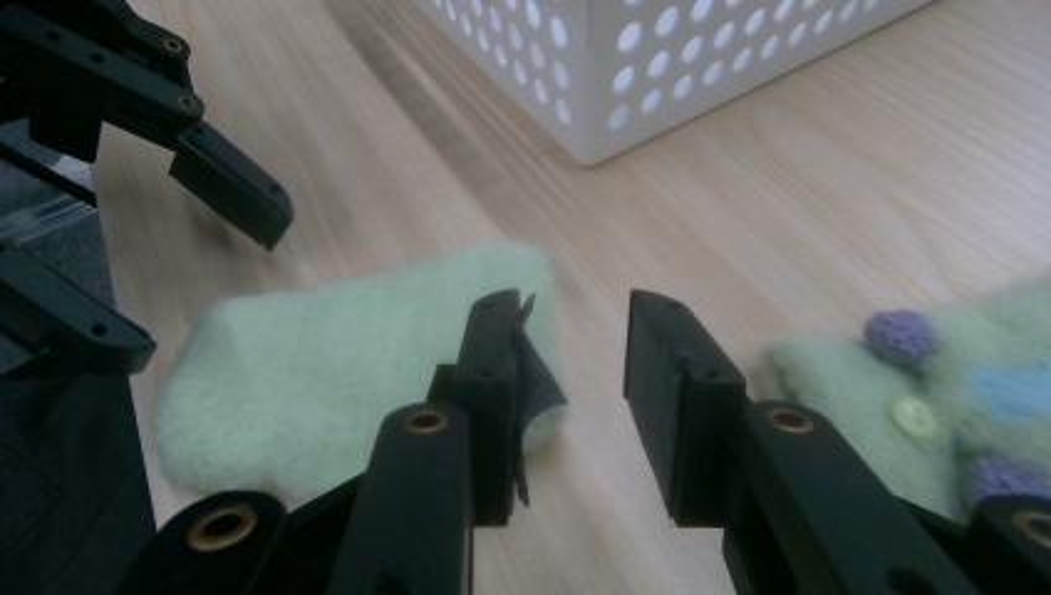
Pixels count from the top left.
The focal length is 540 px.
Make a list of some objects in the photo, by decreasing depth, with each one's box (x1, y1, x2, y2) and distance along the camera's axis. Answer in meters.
1. white plastic basket: [416, 0, 930, 166]; 0.176 m
2. light green cloth: [156, 243, 558, 501]; 0.145 m
3. light green cloth: [761, 278, 1051, 521]; 0.133 m

